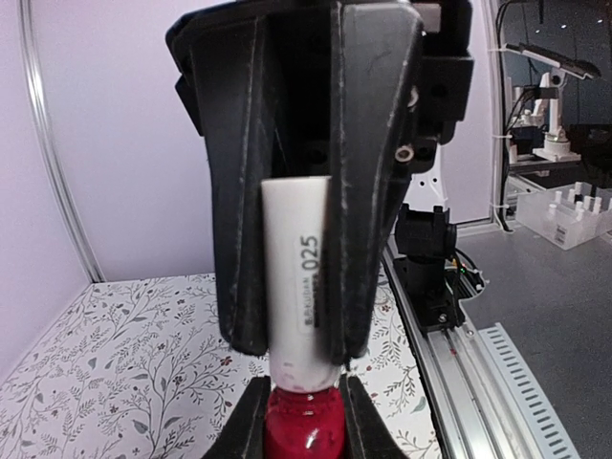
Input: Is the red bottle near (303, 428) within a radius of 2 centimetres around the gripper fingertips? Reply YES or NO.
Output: NO
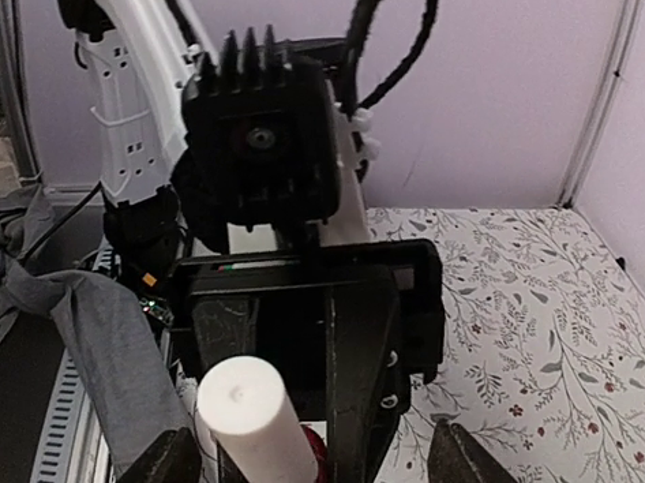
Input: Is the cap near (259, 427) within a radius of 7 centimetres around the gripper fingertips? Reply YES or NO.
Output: YES
